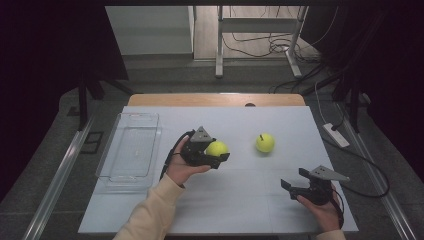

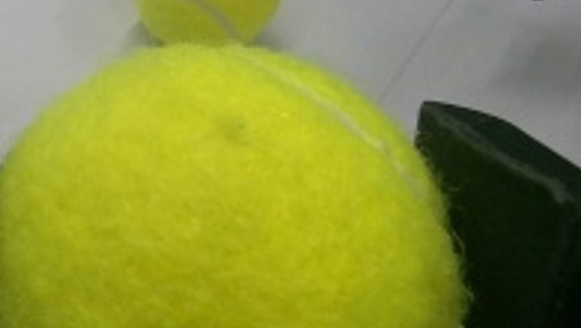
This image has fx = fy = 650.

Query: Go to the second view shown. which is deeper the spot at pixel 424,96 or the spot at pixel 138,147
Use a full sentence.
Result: Comparing how far the spot at pixel 424,96 and the spot at pixel 138,147 are from the camera, the farther is the spot at pixel 424,96.
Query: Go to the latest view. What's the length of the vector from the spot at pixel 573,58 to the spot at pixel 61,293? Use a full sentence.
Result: A straight line from the spot at pixel 573,58 to the spot at pixel 61,293 would be 14 inches long.
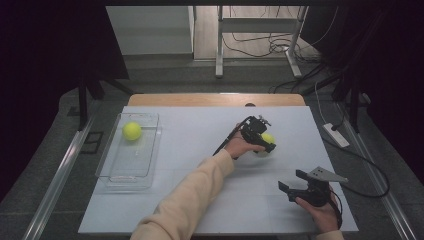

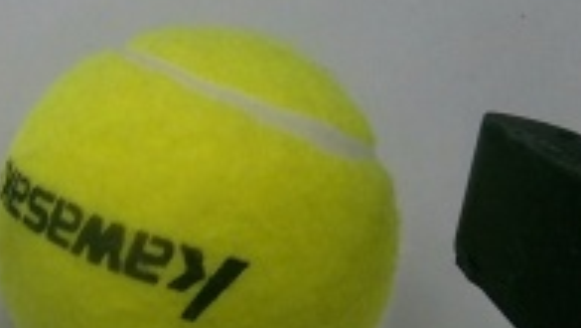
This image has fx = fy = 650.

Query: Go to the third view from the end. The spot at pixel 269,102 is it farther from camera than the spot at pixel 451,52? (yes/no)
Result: No.
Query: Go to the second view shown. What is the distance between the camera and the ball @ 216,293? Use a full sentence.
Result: Looking through the camera, the ball @ 216,293 is about 3 inches away.
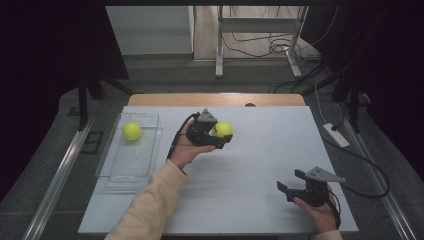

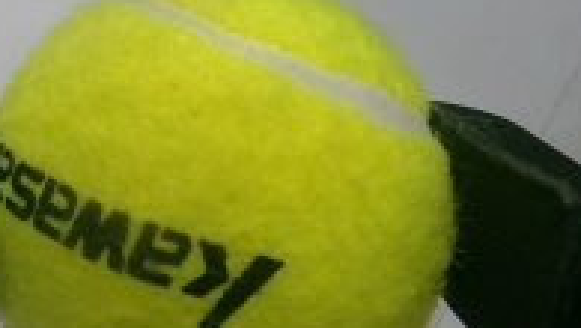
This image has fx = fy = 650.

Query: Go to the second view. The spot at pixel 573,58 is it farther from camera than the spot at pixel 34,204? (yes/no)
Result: Yes.
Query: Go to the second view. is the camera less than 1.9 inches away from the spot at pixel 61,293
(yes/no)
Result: No.
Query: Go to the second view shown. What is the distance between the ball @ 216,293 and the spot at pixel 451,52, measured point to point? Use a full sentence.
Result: The ball @ 216,293 and the spot at pixel 451,52 sit about 12 inches from each other.
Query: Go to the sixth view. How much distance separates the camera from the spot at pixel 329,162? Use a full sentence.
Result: Relative to the camera, the spot at pixel 329,162 sits at a depth of 3 inches.
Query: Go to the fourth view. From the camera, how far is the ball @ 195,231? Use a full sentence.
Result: Relative to the camera, the ball @ 195,231 sits at a depth of 3 inches.
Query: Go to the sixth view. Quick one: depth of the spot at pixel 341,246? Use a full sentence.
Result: The spot at pixel 341,246 is at a depth of 3 inches.
